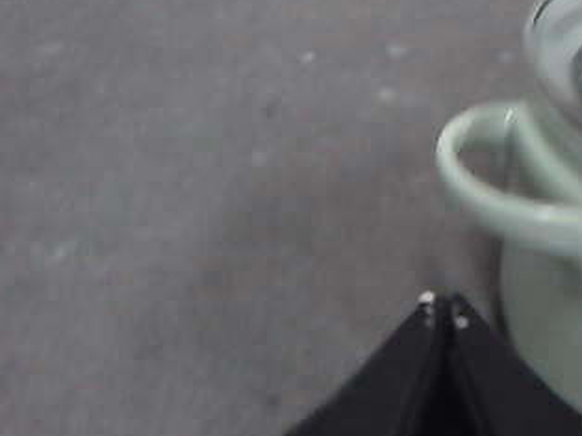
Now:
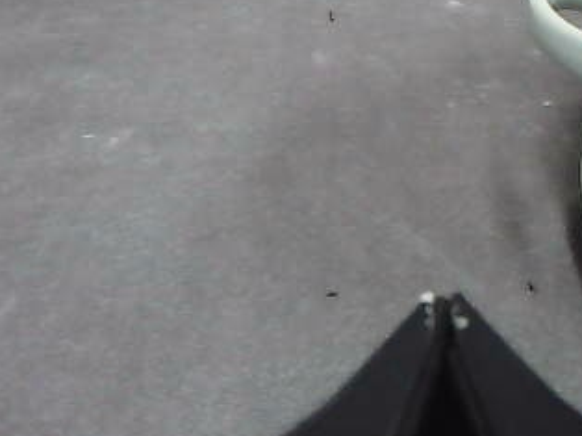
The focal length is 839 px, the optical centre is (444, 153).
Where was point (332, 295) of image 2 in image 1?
[274, 402]
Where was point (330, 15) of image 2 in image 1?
[268, 111]
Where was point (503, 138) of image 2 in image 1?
[432, 234]
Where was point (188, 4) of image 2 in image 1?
[130, 103]
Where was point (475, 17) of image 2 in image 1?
[406, 109]
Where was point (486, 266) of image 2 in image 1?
hidden
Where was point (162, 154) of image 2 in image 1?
[108, 264]
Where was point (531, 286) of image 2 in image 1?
hidden
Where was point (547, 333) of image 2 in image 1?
hidden
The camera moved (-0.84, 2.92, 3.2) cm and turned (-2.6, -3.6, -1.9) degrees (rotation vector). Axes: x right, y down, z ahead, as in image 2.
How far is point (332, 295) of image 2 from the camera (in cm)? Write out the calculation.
Same point in image 1: (274, 402)
Lens distortion: small
With the camera's turn undone = (274, 402) rotated by (2.6, 3.6, 1.9) degrees = (323, 354)
Parallax in y = 354 - 295 = 59 px
Pixels from centre = 354 - 153 = 201 px
Depth = (focal length * move down - pixels from centre * move ahead) / parallax = (839 * 2.92 - 201 * 3.2) / 59 = (2449.88 - 643.2) / 59 = 1806.68 / 59 = 30.6 cm
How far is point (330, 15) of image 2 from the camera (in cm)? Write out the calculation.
Same point in image 1: (268, 111)
Lens distortion: small
With the camera's turn undone = (268, 111) rotated by (2.6, 3.6, 1.9) degrees = (324, 68)
Parallax in y = 68 - 15 = 53 px
Pixels from centre = 68 - 153 = -85 px
Depth = (focal length * move down - pixels from centre * move ahead) / parallax = (839 * 2.92 - (-85) * 3.2) / 53 = (2449.88 - (-272)) / 53 = 2721.88 / 53 = 51.4 cm
